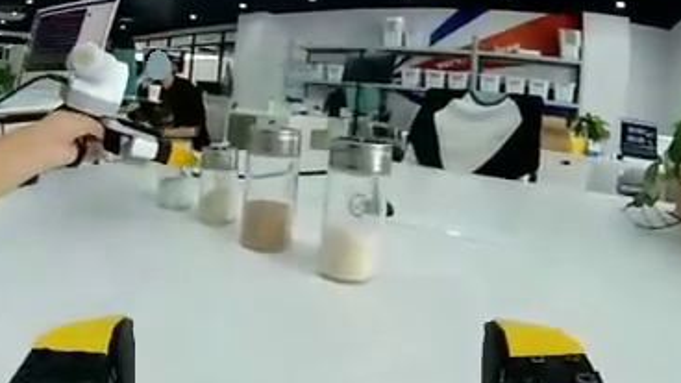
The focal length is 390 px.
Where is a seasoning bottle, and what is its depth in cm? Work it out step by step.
Position in the image: (359, 163)
Edge pixels: (323, 208), (384, 214)
Apparent size = √((384 − 323)² + (214 − 208)²) = 61 px
Physical size ≈ 5.2 cm
Distance from the camera = focal length × physical size / apparent size = 390 × 5.2 / 61 = 33.2 cm
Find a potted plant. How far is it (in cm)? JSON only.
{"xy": [591, 130], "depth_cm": 245.1}
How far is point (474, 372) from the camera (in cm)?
19.7
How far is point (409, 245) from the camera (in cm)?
43.5
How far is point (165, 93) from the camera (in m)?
2.084
